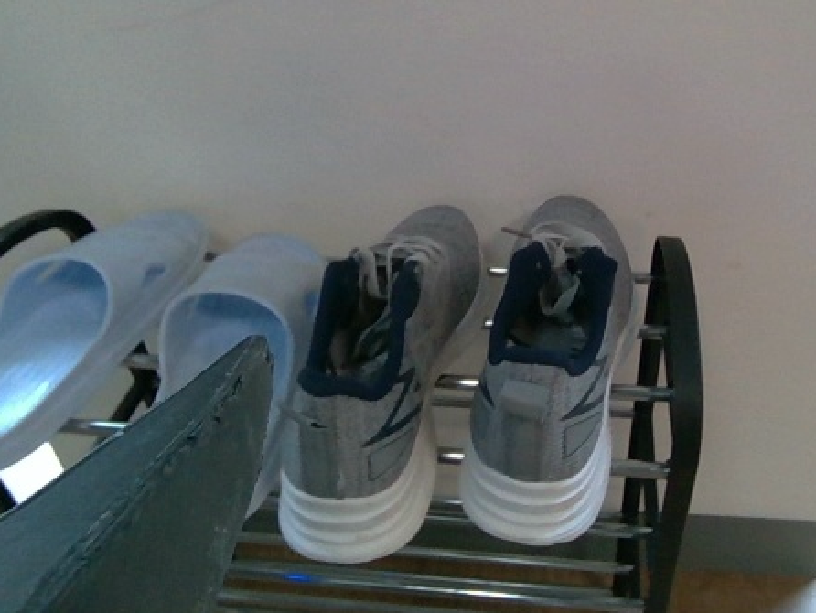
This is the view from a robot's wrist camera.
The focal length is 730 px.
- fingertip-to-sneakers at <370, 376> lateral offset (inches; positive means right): -3.4
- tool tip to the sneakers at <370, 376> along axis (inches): 8.2
